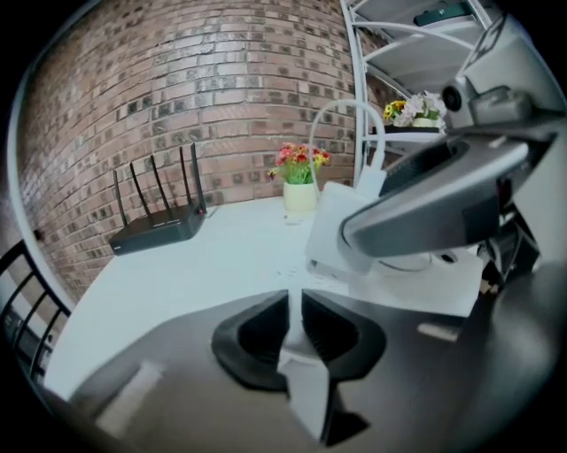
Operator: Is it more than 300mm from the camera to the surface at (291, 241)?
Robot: no
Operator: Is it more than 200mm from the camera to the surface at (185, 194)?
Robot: yes
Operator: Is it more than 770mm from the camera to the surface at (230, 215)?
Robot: no
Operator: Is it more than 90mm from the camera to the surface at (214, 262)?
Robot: yes
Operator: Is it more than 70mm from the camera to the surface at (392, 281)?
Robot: yes
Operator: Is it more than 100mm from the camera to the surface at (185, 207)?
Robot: yes
